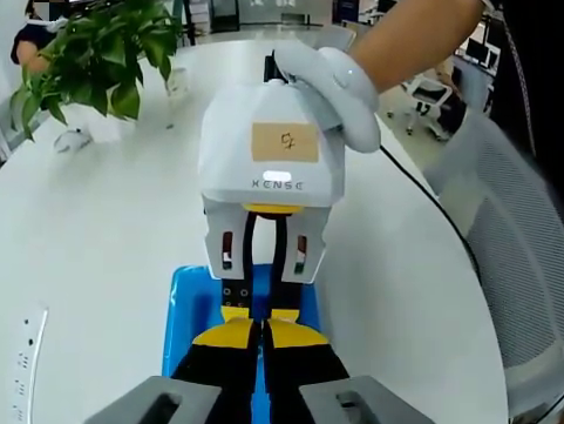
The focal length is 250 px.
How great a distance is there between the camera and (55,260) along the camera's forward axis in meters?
0.242

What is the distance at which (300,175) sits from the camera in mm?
92

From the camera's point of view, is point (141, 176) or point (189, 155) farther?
point (189, 155)

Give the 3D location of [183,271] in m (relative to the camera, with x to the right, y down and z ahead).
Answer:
(-0.085, 0.053, 0.201)

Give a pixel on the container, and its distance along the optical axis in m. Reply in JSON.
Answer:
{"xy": [184, 320], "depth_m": 0.196}

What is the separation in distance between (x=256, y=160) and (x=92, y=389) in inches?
10.96

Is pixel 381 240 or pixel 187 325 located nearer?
pixel 187 325

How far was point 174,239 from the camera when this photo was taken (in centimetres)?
28.8

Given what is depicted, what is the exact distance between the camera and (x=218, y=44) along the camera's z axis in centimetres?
122.7

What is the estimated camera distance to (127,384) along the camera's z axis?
0.533ft

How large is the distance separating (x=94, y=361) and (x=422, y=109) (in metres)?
2.555

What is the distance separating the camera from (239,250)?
164 mm

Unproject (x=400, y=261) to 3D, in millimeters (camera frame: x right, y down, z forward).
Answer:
(148, 60, 278)

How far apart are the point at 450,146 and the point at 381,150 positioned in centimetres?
13.8

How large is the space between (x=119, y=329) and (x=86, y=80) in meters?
0.387

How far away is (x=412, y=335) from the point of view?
0.707 feet

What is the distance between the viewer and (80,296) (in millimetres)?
216
